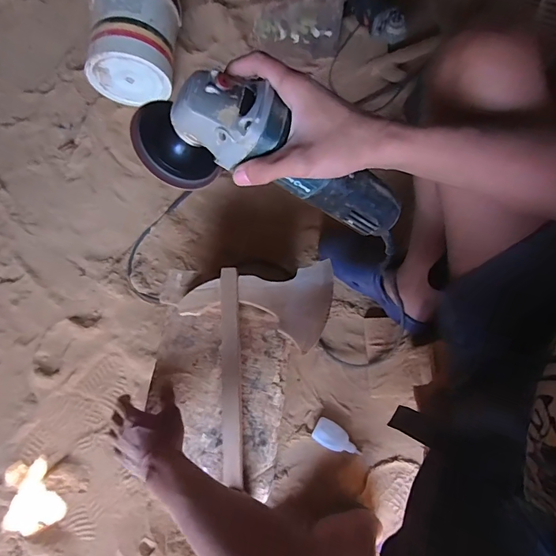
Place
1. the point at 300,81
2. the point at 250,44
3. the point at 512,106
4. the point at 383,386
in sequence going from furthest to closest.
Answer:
the point at 250,44, the point at 383,386, the point at 512,106, the point at 300,81

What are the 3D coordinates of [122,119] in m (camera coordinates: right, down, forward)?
(-0.370, -0.378, 0.976)

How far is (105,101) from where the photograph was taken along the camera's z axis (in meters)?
0.967

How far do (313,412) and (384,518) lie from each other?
0.213 metres

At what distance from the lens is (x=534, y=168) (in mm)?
359

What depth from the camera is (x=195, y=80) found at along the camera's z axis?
0.352 metres

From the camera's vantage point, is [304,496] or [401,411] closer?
[401,411]

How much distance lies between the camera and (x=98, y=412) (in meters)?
0.790

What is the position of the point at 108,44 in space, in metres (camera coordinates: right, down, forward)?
(-0.334, -0.459, 0.807)

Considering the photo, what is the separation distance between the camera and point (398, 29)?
90.4 cm

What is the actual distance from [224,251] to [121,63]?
43.7 cm

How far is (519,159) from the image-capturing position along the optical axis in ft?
1.169

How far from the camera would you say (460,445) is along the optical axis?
470 millimetres

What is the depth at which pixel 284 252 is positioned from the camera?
2.850ft

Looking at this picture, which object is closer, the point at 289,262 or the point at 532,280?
the point at 532,280

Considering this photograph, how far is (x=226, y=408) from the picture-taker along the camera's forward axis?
626 millimetres

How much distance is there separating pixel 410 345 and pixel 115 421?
0.528 meters

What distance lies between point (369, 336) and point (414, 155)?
1.598 ft

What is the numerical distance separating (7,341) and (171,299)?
42.3cm

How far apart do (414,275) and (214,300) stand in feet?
1.054

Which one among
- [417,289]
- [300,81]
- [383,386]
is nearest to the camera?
[300,81]

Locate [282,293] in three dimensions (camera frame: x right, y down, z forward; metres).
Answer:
(0.008, 0.024, 0.646)

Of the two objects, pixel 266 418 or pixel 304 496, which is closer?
pixel 266 418
